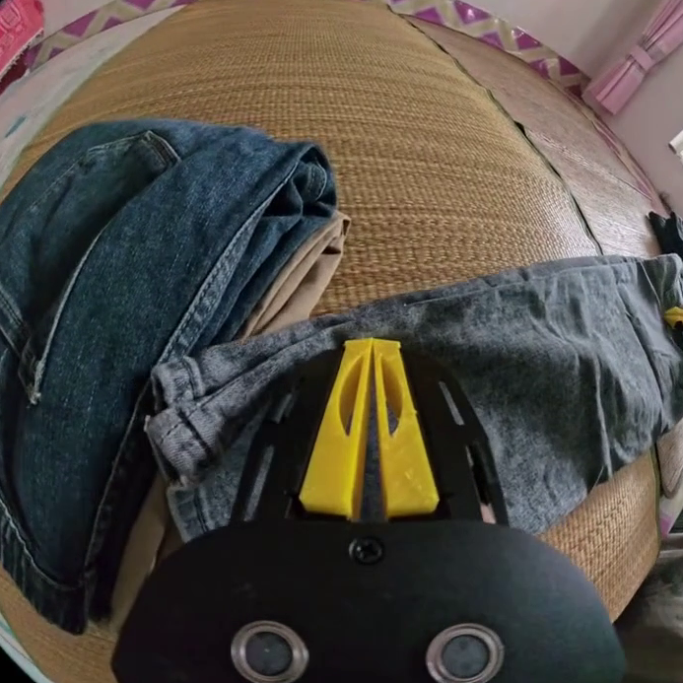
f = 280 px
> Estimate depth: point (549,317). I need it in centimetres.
24 cm from the camera.
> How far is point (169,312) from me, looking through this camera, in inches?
It's about 5 in away.
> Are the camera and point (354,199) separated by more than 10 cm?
yes
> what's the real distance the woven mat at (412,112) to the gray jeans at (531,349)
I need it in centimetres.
My estimate is 40 cm.
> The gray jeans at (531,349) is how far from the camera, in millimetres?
I'd estimate 213 mm.
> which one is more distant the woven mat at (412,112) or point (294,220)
It would be the woven mat at (412,112).
